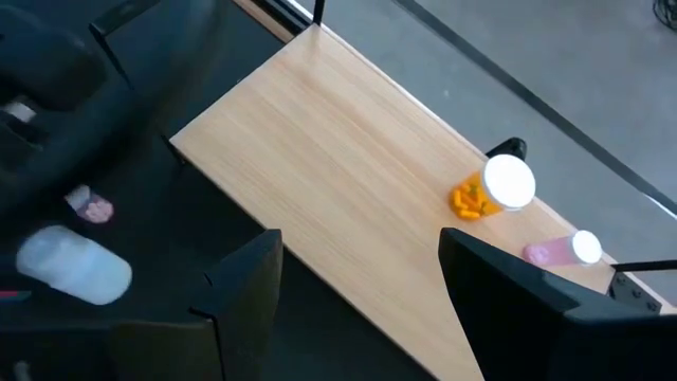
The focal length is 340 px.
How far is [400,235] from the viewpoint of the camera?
31.2 centimetres

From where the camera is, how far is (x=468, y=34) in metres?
1.620

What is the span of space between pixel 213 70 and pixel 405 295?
30.9cm

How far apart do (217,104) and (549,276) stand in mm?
308

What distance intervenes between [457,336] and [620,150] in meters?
1.753

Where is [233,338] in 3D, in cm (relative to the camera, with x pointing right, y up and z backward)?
(-2.0, -2.9, -6.7)

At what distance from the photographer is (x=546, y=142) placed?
1494 mm

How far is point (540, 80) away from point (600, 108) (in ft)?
1.040

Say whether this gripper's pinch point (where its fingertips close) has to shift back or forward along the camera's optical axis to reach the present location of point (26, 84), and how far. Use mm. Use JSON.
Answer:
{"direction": "forward", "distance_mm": 46}

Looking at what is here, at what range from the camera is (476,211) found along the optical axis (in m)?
0.313

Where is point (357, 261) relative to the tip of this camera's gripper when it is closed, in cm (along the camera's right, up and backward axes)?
(0.7, -4.4, -19.0)

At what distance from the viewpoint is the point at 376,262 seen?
30.2 centimetres

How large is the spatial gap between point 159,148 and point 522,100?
1.620 metres

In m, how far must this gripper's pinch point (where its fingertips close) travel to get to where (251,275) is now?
0.044

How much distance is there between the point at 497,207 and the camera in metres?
0.277

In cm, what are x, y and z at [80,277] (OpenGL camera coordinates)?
(-15.9, -5.5, -21.2)

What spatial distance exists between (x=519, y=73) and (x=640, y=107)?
0.636 m

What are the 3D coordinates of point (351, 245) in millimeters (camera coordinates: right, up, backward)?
(13, -48, -303)

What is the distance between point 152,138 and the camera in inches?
13.58

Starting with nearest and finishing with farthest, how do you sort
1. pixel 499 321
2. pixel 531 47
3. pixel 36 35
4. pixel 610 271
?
1. pixel 499 321
2. pixel 36 35
3. pixel 610 271
4. pixel 531 47

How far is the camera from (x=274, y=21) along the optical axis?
1.353ft

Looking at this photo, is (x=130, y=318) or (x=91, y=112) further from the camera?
(x=91, y=112)

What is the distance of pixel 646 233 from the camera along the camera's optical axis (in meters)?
1.425

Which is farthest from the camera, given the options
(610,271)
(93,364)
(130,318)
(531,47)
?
(531,47)

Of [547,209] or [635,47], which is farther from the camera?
[635,47]

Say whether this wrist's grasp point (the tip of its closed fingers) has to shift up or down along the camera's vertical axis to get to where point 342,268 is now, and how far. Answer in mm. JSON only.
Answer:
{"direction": "down", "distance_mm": 49}
